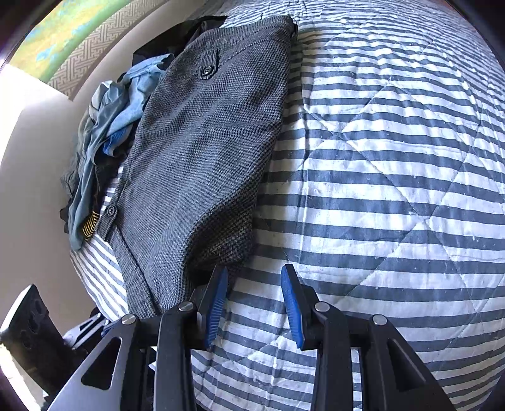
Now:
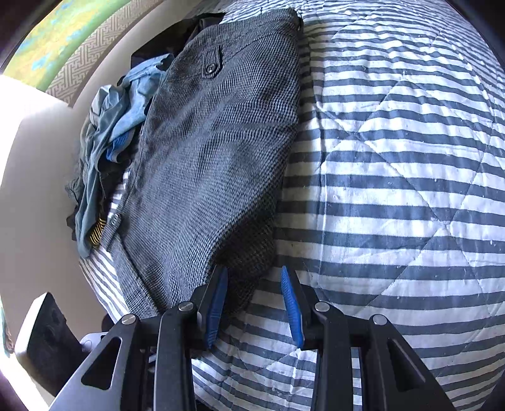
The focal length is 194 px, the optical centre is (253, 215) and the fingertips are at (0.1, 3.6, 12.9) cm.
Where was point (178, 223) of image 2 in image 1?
[166, 211]
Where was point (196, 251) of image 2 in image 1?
[179, 234]
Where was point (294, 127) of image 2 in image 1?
[277, 126]
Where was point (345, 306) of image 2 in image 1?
[324, 295]
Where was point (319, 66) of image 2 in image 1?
[310, 71]
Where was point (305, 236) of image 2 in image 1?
[286, 227]
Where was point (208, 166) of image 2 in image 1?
[197, 160]
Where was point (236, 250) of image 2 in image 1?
[216, 236]
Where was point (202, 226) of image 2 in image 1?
[187, 213]
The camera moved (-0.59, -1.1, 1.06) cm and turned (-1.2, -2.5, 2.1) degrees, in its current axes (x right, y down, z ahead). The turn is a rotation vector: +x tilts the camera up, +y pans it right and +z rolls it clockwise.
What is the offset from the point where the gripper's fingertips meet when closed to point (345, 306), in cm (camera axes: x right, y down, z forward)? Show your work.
Same point in image 1: (324, 295)
Lens distortion: too large to triangulate
Estimated depth ~ 12.3 cm
Right of the camera ~ 7.0 cm
Down from the camera ~ 6.9 cm
From the fingertips = (right, down, depth) - fingertips = (7.0, 6.9, 12.3) - (0.1, 3.6, 12.9) = (6.9, 3.3, -0.6) cm
If I closed now, would that point be between the fingertips? no
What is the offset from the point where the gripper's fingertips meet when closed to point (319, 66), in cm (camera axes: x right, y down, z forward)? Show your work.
Same point in image 1: (310, 71)
Lens distortion: too large to triangulate
Estimated depth ~ 16.2 cm
Right of the camera ~ 7.5 cm
Down from the camera ~ -16.8 cm
From the fingertips = (right, down, depth) - fingertips = (7.5, -16.8, 16.2) - (0.1, 3.6, 12.9) = (7.4, -20.4, 3.3) cm
If I closed now, would that point be between the fingertips? no
